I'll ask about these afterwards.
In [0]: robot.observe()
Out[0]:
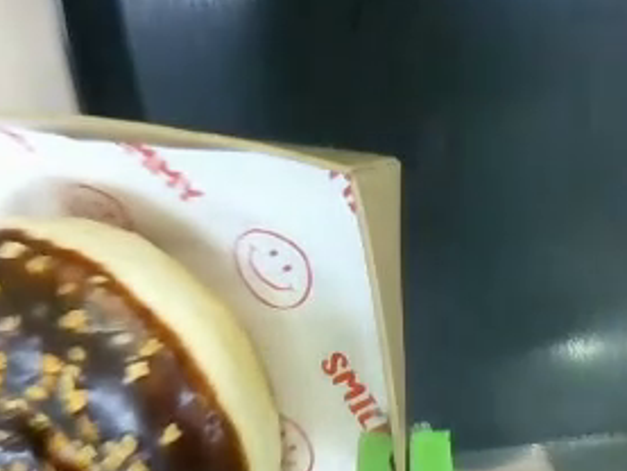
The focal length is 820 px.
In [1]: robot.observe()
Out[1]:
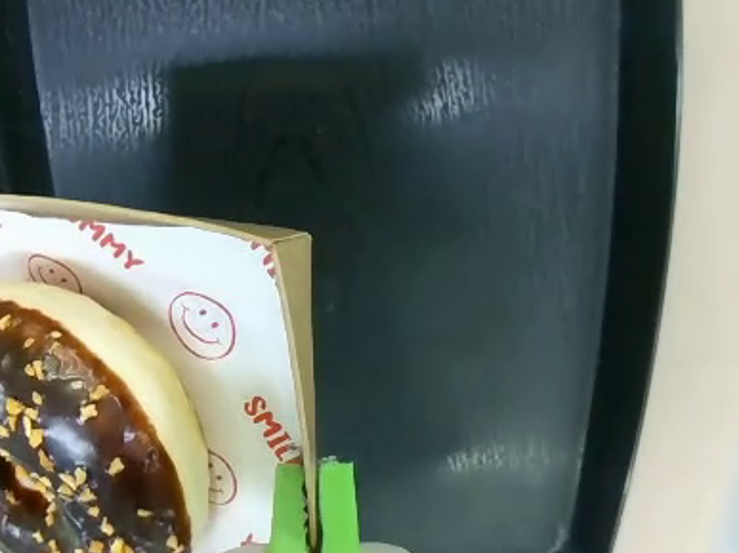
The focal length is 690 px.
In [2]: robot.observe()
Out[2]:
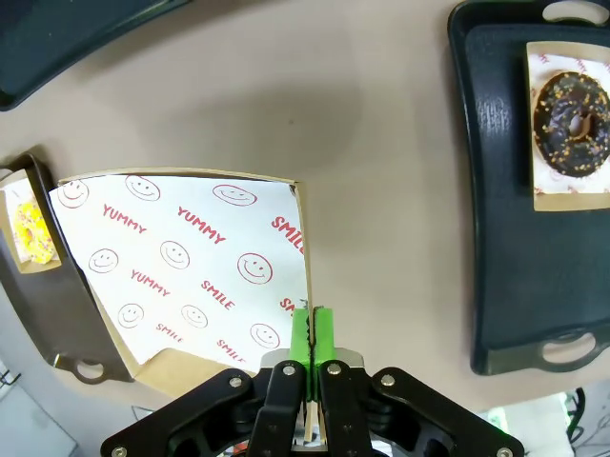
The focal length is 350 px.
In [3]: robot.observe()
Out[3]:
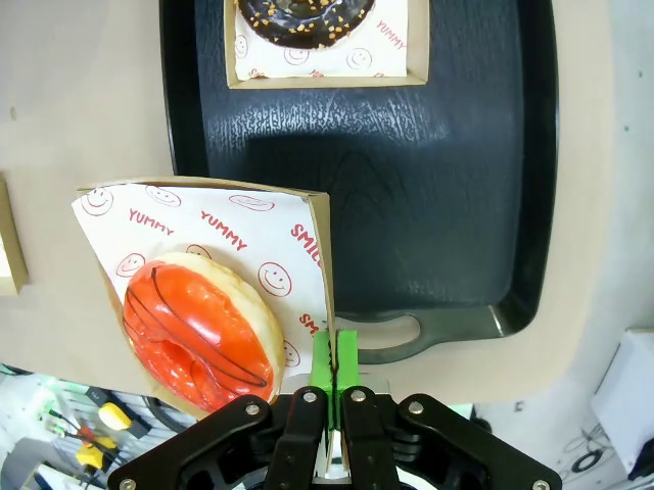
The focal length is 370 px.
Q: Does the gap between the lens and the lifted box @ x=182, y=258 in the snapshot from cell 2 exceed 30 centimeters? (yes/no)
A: No.
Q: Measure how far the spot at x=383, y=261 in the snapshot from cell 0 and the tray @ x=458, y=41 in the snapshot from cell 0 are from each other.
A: 20 centimeters.
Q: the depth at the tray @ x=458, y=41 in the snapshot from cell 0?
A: 32 centimeters.
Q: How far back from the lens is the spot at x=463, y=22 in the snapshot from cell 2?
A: 22 centimeters.
